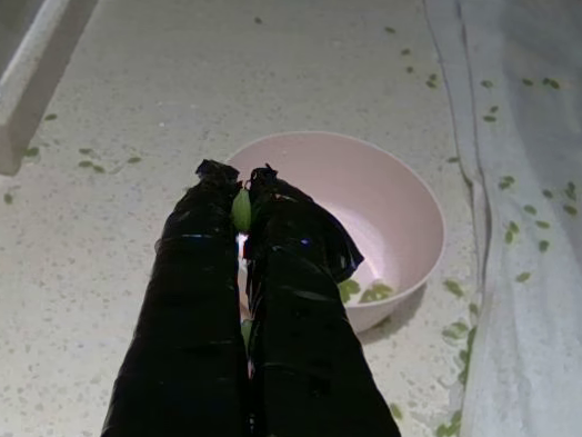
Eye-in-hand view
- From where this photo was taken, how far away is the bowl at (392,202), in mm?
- 411 mm
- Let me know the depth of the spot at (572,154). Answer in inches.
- 19.6 in
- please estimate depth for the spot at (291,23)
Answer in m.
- 0.562 m
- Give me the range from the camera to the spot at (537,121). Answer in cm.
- 51.5 cm
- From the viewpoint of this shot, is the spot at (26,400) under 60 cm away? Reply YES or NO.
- YES
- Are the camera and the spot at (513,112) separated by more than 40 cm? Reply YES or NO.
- YES
